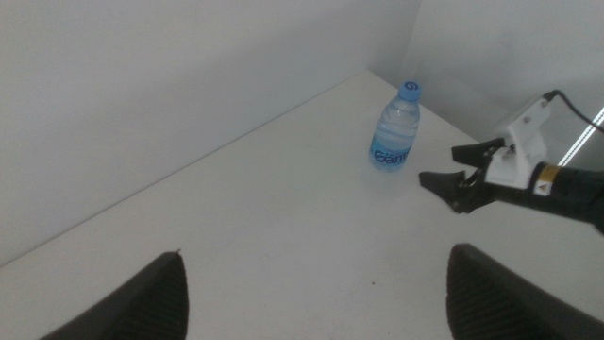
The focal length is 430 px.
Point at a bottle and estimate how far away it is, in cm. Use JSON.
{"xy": [399, 119], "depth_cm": 64.7}
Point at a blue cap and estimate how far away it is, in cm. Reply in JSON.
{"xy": [410, 90], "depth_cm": 63.7}
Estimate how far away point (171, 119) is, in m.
0.623
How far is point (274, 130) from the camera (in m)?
0.791
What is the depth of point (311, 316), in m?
0.562
